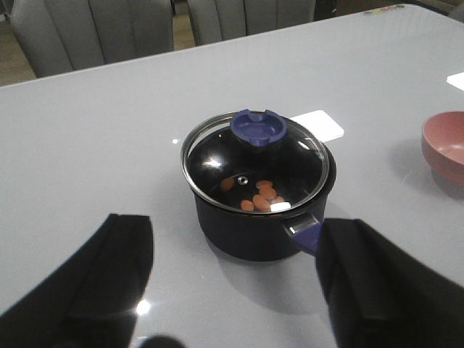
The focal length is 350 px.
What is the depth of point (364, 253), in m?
0.09
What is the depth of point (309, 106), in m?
0.66
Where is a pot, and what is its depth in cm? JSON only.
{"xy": [258, 213], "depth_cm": 35.1}
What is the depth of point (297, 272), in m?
0.40
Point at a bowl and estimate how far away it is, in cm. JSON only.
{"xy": [444, 130], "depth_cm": 51.7}
